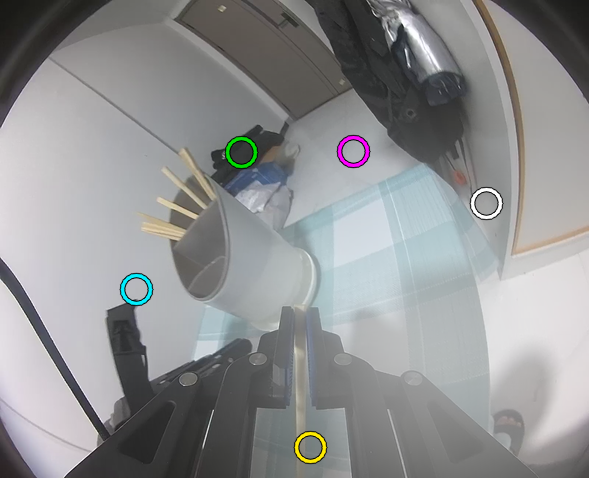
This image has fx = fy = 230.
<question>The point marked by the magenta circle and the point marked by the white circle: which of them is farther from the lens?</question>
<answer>The point marked by the magenta circle</answer>
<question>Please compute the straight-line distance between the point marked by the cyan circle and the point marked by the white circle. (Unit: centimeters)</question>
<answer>About 134.3 cm</answer>
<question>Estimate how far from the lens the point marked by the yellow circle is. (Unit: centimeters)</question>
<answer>About 15.4 cm</answer>
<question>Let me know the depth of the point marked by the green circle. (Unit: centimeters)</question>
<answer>About 121.6 cm</answer>
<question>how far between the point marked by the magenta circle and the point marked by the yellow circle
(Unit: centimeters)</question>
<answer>About 130.8 cm</answer>
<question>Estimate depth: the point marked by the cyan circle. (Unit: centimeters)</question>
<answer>About 85.9 cm</answer>
